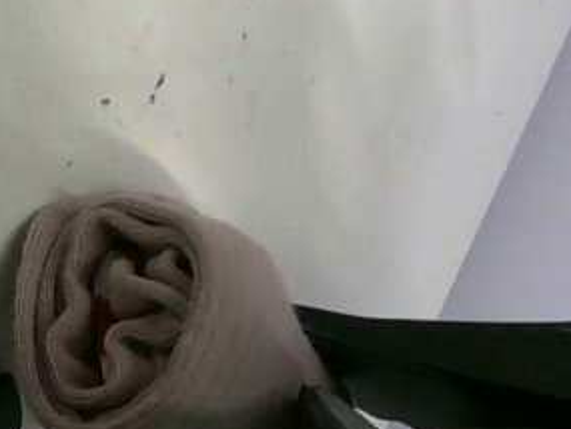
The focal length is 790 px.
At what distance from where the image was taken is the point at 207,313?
0.398ft

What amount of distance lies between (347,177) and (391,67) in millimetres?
40

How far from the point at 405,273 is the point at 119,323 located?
306mm

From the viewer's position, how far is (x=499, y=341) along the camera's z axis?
15.5 cm

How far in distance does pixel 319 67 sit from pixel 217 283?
116 millimetres

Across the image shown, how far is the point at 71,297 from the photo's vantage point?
129 millimetres

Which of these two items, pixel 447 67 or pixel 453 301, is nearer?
pixel 447 67

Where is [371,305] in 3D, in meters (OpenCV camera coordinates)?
(0.040, 0.044, 0.379)

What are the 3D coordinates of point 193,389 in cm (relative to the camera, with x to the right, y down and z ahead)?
(-1.4, 2.8, 12.1)

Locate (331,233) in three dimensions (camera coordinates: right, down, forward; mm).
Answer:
(16, 7, 288)

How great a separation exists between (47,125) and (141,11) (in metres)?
0.029

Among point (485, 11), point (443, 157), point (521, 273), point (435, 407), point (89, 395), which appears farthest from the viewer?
point (521, 273)

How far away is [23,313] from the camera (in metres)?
0.127

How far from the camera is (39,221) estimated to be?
134mm

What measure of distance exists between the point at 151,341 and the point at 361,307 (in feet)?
0.811

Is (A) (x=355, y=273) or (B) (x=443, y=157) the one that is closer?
(A) (x=355, y=273)

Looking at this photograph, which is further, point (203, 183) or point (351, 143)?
point (351, 143)

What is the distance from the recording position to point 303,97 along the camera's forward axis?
22.4cm

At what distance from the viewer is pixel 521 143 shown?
0.652 meters

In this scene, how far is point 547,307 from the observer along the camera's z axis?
60.6 centimetres

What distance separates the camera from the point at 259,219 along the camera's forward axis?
0.739ft

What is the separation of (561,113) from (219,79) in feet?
1.729

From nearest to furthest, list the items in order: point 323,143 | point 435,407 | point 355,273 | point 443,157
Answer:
point 435,407 → point 323,143 → point 355,273 → point 443,157
